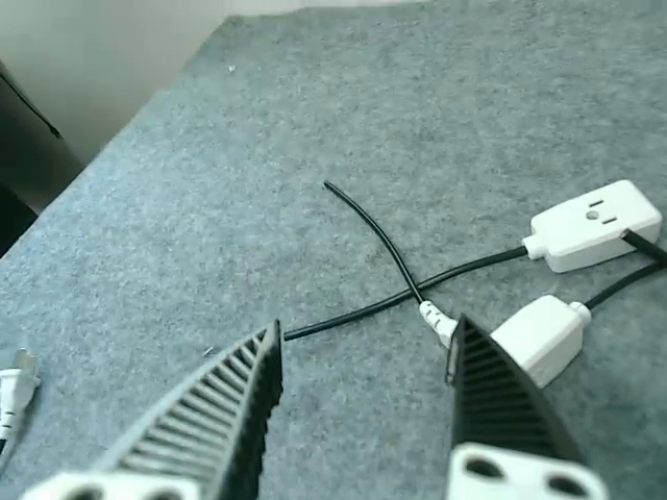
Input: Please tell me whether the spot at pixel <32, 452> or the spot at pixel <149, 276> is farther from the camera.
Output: spot at pixel <149, 276>
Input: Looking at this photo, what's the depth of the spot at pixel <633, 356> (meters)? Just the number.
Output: 0.197
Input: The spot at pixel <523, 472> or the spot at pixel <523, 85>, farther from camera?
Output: spot at pixel <523, 85>
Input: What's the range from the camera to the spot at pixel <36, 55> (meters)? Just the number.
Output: 0.811
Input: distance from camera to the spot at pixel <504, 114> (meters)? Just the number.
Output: 0.314
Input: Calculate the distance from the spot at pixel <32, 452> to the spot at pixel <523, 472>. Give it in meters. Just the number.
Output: 0.289
